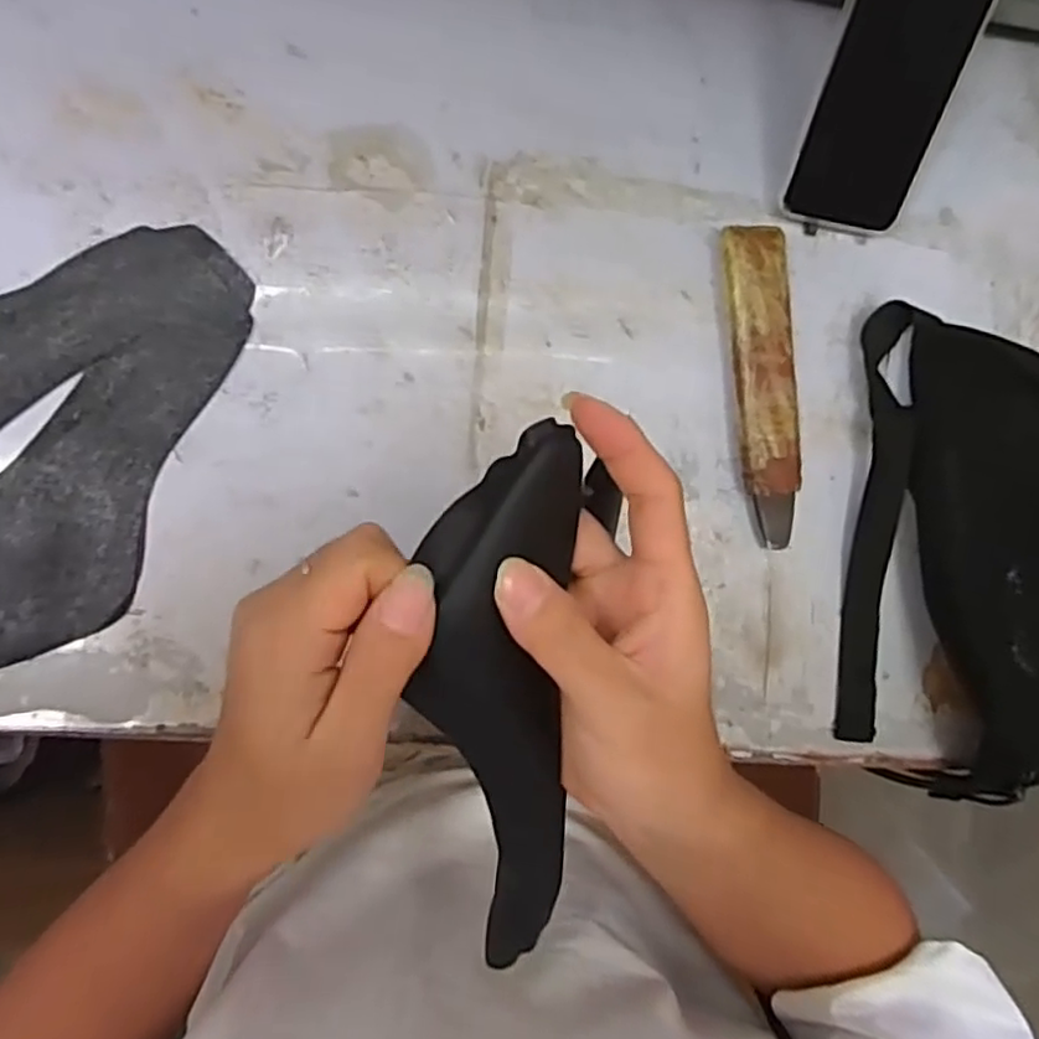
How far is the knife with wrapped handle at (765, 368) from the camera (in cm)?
46.7
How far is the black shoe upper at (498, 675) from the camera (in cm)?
32.2
